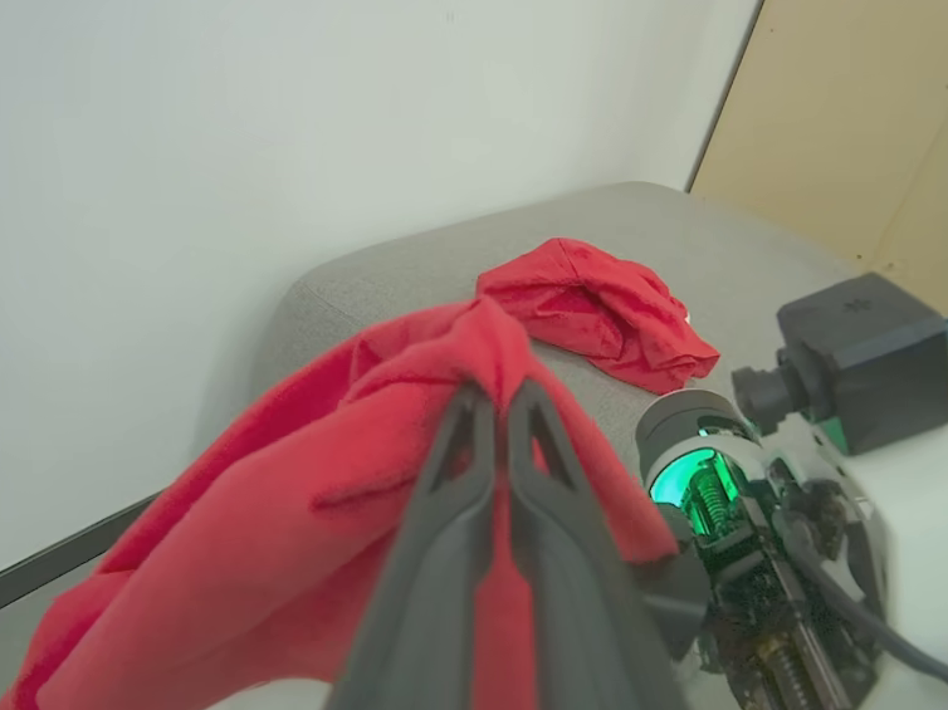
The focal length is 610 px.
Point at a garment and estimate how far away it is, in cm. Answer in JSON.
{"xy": [587, 299], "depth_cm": 54.1}
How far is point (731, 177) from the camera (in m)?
1.68
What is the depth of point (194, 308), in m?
0.60
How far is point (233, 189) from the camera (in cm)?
57.5
